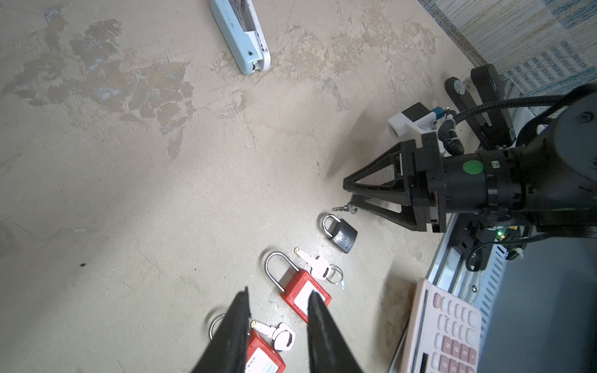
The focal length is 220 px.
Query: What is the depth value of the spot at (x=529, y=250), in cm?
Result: The depth is 45.1 cm.
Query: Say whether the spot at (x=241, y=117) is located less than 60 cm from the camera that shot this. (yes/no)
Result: yes
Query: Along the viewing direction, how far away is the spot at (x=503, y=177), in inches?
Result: It's 8.6 in away.
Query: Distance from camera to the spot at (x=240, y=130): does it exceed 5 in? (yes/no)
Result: yes
